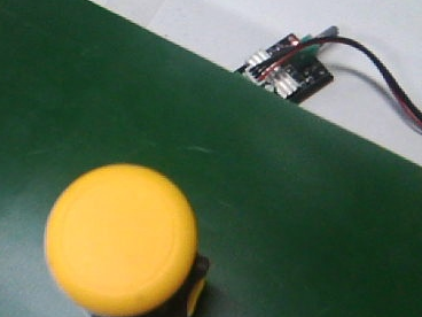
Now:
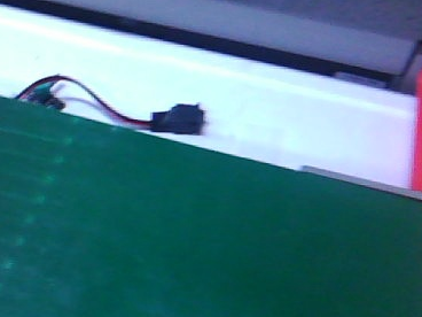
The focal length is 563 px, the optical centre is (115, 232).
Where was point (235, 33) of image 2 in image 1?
out of view
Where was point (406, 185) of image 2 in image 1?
out of view
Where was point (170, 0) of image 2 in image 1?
out of view
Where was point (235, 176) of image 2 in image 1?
out of view
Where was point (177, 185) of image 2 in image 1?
out of view
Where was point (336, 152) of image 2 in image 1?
out of view
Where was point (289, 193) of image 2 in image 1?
out of view
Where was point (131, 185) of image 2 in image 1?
out of view
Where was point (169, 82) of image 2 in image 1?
out of view
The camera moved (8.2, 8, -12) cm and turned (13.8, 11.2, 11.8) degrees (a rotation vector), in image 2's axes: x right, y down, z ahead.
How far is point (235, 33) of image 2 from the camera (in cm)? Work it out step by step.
Same point in image 1: out of view, so can't triangulate
Depth: about 46.2 cm
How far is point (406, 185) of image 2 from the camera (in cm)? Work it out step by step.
Same point in image 1: out of view, so can't triangulate
Depth: about 39.7 cm
